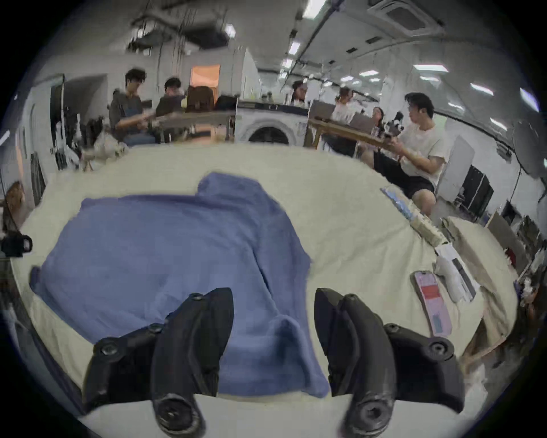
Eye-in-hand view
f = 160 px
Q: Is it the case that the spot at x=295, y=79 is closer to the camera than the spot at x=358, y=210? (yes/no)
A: No
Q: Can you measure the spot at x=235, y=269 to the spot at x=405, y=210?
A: 60.5 cm
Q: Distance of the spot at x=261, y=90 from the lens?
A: 534.5 cm
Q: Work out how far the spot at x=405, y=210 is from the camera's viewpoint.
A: 47.1 cm
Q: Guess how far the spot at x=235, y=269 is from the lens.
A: 23.6 cm
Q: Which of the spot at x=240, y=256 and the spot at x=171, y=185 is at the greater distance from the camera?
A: The spot at x=171, y=185
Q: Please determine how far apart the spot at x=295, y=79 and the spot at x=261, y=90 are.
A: 156.0 cm
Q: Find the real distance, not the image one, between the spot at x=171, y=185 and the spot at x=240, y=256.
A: 32.4 cm
